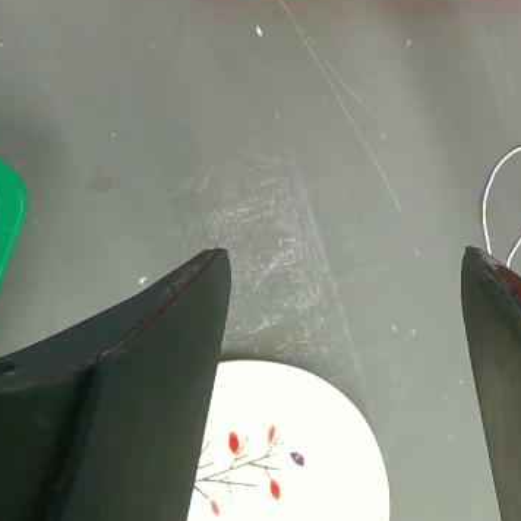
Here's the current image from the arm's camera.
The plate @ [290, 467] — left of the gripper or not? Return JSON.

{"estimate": true}

